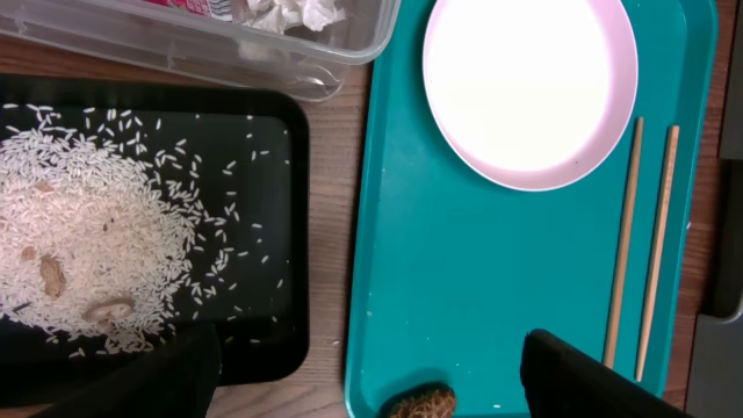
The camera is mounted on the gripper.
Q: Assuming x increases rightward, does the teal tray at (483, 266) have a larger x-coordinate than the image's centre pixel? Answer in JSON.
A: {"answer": "yes"}
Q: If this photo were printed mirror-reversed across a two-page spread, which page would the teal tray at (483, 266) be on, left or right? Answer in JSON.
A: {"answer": "left"}
